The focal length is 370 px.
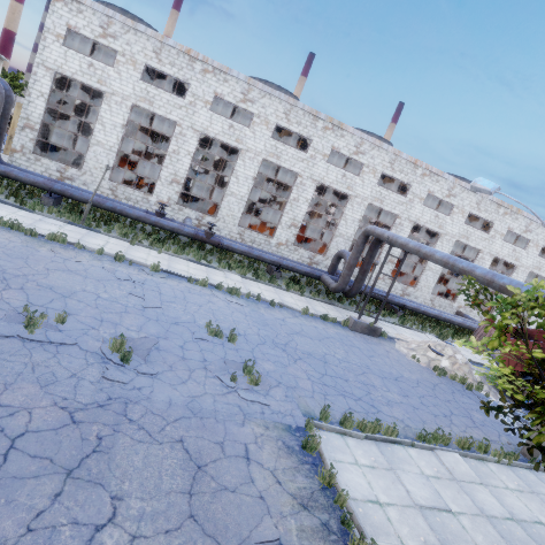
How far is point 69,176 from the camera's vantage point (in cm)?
2304

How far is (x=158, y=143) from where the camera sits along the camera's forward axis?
134 ft

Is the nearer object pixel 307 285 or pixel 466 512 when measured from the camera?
pixel 466 512

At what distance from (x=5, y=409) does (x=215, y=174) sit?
3856cm

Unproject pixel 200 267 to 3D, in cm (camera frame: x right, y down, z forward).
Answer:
(-379, -32, 1951)

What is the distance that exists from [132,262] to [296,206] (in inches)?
555

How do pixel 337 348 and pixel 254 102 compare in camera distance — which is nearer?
pixel 337 348

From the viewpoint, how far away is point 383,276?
3049 centimetres

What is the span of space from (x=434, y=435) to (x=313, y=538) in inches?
253

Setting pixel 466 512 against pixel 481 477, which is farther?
pixel 481 477

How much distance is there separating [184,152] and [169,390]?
1899 cm

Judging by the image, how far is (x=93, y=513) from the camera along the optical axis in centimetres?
556

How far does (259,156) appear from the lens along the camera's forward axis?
994 inches

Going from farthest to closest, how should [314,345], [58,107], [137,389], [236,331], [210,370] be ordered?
1. [58,107]
2. [314,345]
3. [236,331]
4. [210,370]
5. [137,389]

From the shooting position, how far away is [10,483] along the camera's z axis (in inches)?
216

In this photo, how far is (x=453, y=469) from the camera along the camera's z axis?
10289mm

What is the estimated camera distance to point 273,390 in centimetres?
1064

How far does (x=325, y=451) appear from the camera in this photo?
897cm

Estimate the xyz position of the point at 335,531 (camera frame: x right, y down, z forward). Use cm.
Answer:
(113, 461, 691)

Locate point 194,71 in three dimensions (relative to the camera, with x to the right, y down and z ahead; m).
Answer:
(-4.95, -12.86, 22.71)

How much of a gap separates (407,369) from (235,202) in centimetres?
1567

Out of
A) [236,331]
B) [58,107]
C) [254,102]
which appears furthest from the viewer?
[58,107]

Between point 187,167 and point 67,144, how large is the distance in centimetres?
1569
